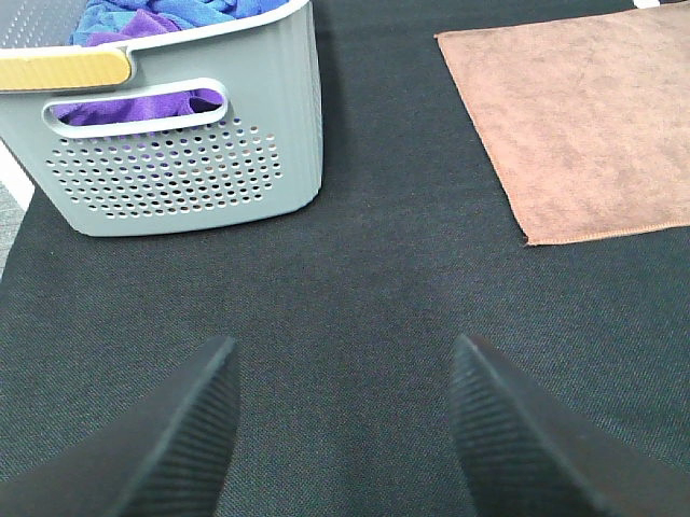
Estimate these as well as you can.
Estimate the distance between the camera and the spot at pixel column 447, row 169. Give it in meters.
0.503
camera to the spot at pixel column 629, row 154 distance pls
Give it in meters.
0.501
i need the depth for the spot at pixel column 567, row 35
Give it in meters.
0.632
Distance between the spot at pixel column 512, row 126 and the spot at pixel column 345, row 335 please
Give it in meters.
0.286
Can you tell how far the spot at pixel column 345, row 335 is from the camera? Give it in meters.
0.398
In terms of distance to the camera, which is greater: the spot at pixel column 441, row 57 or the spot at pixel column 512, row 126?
spot at pixel column 441, row 57
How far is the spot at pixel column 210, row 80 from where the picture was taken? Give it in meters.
0.353
